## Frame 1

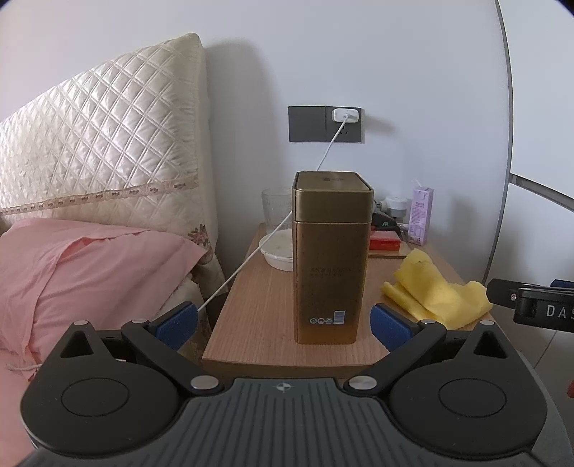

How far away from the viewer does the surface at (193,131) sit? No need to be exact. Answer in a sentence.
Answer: I'd estimate 0.50 meters.
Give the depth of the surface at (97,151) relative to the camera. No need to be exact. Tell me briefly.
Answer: 0.49 meters or so.
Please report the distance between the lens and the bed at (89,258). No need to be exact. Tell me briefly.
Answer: Maybe 0.32 meters.
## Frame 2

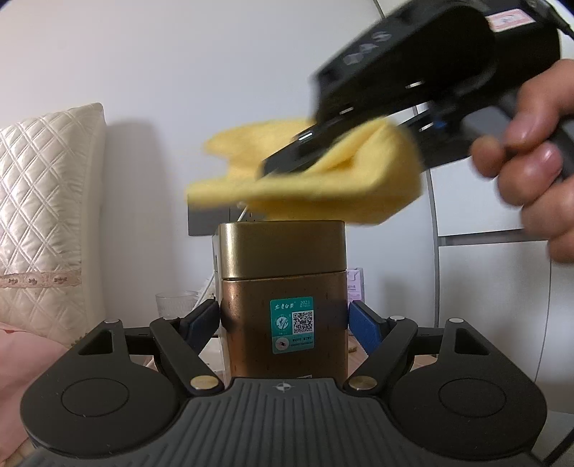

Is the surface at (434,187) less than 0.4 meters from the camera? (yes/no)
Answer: no
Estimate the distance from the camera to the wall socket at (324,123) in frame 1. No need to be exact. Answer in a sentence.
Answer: I'd say 0.57 meters.
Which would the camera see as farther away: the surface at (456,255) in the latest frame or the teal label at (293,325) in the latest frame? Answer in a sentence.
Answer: The more distant is the surface at (456,255) in the latest frame.
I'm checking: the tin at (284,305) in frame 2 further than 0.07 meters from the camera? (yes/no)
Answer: yes
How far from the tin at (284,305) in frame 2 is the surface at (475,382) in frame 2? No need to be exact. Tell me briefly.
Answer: Around 0.09 meters.
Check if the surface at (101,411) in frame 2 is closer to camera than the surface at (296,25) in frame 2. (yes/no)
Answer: yes
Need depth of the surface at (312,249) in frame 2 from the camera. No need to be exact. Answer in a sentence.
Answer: I'd say 0.13 meters.
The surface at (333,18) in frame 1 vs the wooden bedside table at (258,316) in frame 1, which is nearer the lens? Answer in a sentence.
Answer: The wooden bedside table at (258,316) in frame 1 is closest.
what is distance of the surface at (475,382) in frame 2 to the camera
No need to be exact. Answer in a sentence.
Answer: Its depth is about 0.05 meters.
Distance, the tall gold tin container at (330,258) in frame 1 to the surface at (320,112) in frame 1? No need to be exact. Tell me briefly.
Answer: approx 0.45 meters
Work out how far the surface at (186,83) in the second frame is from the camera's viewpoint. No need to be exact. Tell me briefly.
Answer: Roughly 0.59 meters from the viewpoint.
